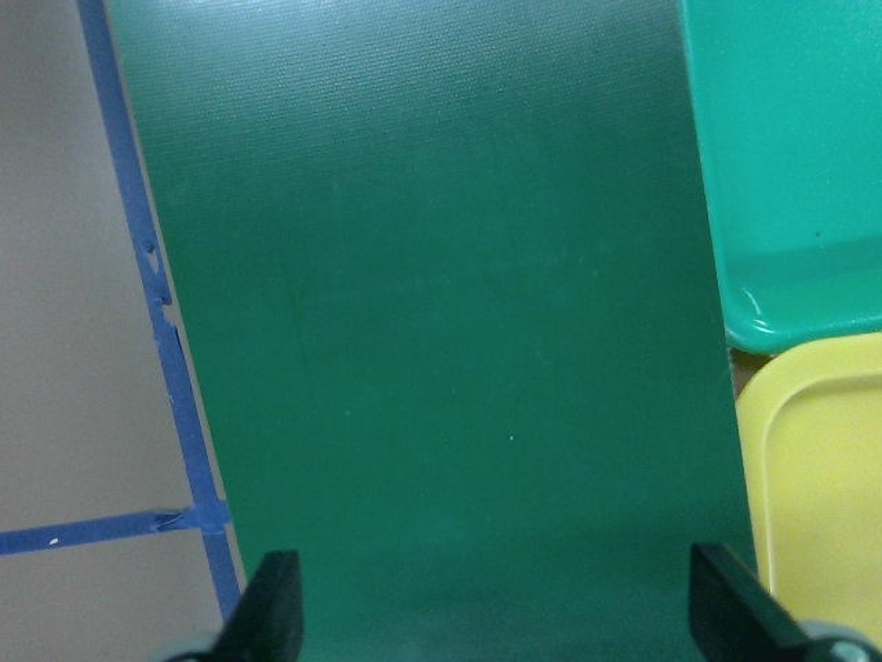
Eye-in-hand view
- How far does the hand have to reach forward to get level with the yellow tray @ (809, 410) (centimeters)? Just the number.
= 8.9
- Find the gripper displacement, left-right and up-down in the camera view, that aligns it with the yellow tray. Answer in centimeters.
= right by 12.9, then up by 1.7
